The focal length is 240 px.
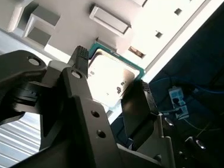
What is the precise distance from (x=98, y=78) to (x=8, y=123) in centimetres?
37.0

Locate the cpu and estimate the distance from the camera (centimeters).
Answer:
(112,74), 15.1 centimeters

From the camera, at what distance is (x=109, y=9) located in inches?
12.96

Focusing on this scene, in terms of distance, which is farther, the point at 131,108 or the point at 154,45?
the point at 154,45

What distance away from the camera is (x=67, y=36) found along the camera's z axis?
0.349 meters

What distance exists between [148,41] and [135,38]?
0.022 metres

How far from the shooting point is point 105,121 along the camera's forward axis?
3.54 inches

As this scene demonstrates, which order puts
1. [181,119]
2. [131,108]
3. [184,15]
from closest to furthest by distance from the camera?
[131,108], [184,15], [181,119]

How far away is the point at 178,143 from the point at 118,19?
25.2 cm

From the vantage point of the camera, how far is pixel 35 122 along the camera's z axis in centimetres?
44.8

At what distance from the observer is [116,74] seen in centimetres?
15.1

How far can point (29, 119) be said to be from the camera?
444 mm

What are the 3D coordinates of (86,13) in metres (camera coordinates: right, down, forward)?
(-0.037, -0.097, 0.332)

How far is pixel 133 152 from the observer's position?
0.095m

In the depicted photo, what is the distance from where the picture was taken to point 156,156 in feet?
0.344

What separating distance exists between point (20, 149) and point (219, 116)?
4.306 ft

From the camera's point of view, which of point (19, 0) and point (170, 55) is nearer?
point (19, 0)

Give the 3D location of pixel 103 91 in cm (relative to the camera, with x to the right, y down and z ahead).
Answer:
(-0.6, 0.5, 15.6)
